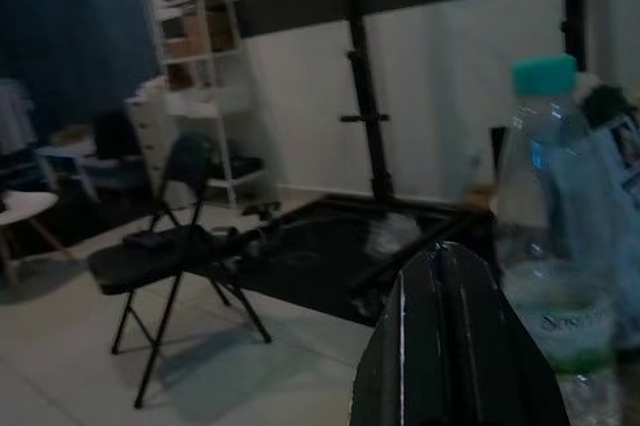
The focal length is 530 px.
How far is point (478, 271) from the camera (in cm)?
9.4
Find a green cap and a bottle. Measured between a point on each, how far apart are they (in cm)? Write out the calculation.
Green cap: pixel (547, 75), depth ≈ 25.0 cm
Bottle: pixel (554, 238), depth ≈ 25.9 cm
Offset across the image ≈ 7.8 cm
Depth offset = 25.9 - 25.0 = 0.9 cm
Total distance = √(offset across the image² + depth offset²) = √(7.8² + 0.9²) = 7.9 cm
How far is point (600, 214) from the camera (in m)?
0.257
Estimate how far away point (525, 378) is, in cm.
7.5
